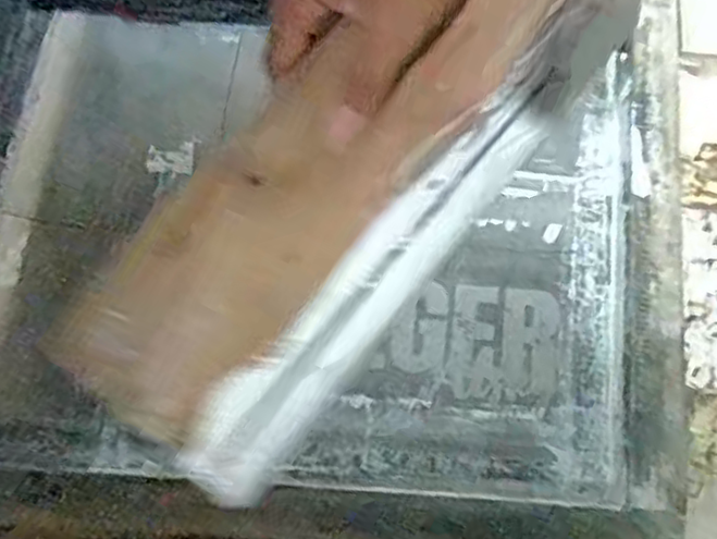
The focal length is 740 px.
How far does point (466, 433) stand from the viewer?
1.718 feet

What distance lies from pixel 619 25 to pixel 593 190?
206 millimetres

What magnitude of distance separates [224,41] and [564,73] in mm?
346

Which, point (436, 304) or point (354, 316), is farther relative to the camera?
point (436, 304)

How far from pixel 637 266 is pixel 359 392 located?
217 millimetres

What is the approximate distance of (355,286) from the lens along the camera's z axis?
351mm

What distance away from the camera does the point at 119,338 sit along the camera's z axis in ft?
1.088

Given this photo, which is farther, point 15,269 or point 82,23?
point 82,23

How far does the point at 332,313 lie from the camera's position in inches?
13.61

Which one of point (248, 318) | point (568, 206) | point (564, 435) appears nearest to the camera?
point (248, 318)

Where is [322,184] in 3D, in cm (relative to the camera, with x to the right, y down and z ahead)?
(-1.7, -4.0, 35.2)

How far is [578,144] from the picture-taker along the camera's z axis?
1.940ft

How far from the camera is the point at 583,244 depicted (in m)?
0.564

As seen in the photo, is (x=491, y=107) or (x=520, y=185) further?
(x=520, y=185)

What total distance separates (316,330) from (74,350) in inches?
4.07

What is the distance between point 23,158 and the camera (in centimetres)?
61.2

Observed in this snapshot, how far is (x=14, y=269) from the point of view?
0.582m

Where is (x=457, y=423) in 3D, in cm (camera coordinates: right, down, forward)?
(7.1, 11.0, 52.7)

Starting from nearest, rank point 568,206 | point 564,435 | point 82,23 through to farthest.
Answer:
point 564,435 < point 568,206 < point 82,23

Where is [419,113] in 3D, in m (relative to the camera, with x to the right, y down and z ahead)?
(0.030, -0.077, 0.365)

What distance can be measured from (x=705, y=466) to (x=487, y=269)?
217 millimetres

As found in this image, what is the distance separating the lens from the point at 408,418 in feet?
1.737

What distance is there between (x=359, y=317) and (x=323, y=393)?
0.039 metres
